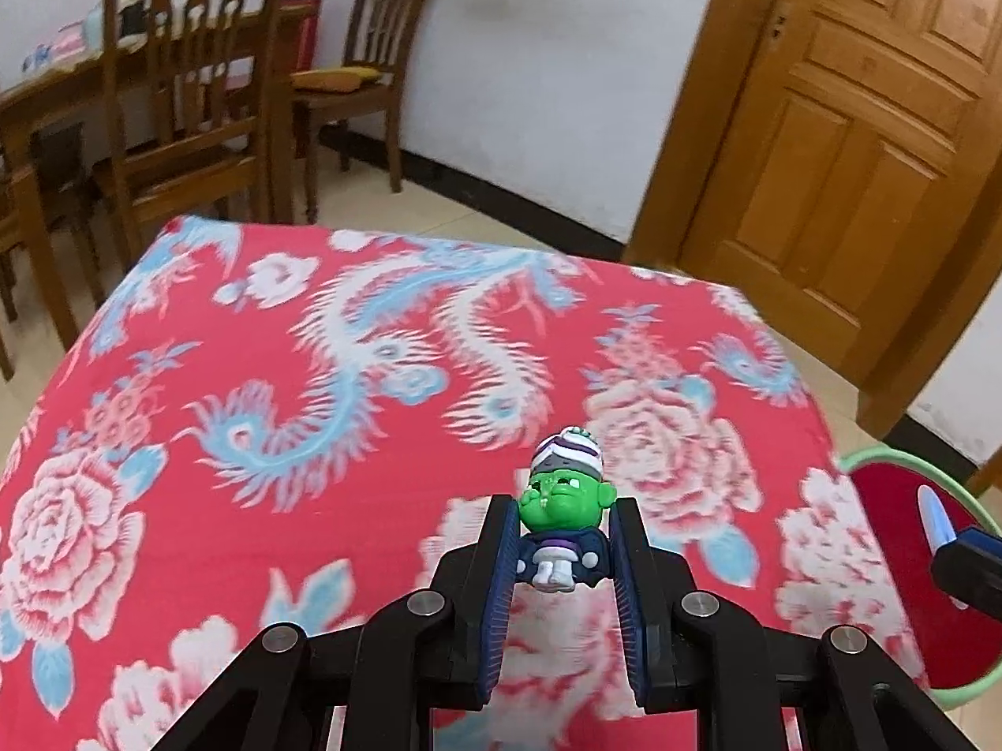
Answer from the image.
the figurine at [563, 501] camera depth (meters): 0.118
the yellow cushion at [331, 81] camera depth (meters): 1.235
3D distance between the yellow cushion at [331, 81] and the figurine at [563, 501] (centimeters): 170.1
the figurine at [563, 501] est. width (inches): 0.9
